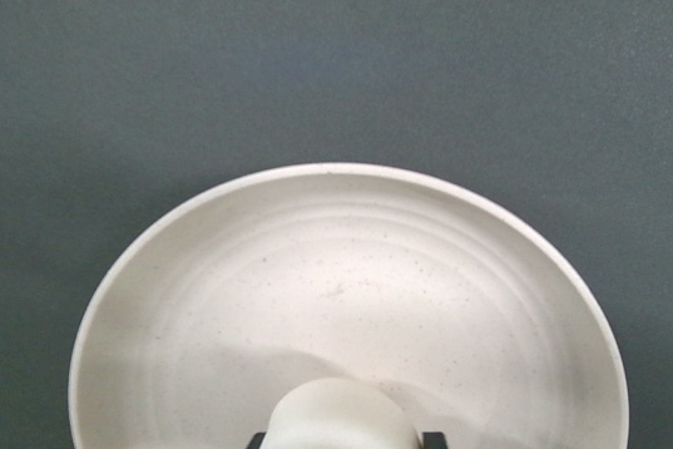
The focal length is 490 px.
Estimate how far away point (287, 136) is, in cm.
16.8
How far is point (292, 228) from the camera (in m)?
0.17
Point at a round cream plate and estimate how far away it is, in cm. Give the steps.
Position in the image: (386, 277)
Opposite edges: (76, 341), (613, 338)
Apparent span = √((613 − 76)² + (341 − 338)²) = 537 px
True span ≈ 18.3 cm
Depth = focal length × true span ÷ apparent span = 490 × 18.3 ÷ 537 = 16.7 cm
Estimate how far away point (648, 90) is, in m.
0.16
